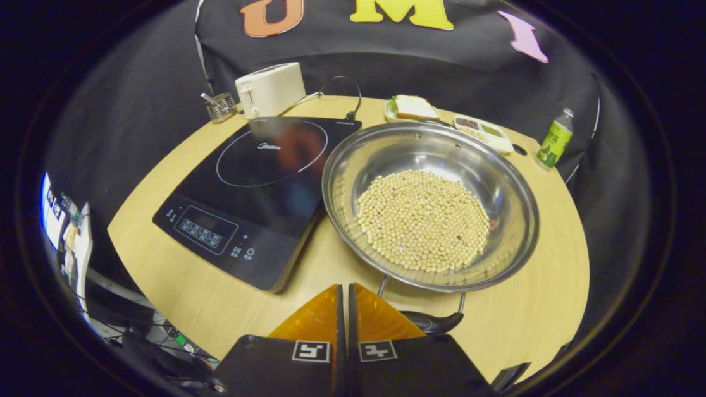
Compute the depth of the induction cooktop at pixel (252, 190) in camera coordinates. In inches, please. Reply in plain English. The induction cooktop at pixel (252, 190) sits 9.3 inches from the camera.
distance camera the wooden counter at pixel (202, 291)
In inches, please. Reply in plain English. The wooden counter at pixel (202, 291) has a depth from the camera of 7.1 inches.
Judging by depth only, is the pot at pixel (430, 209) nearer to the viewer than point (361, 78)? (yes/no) Yes.
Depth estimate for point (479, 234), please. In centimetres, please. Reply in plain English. From the viewpoint of this photo, point (479, 234) is 23.2 centimetres away.
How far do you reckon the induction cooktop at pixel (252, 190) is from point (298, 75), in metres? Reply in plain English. Going straight from the induction cooktop at pixel (252, 190) to point (298, 75) covers 0.538 metres.
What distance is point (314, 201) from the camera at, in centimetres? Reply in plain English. Point (314, 201) lies at roughly 22.6 centimetres from the camera.
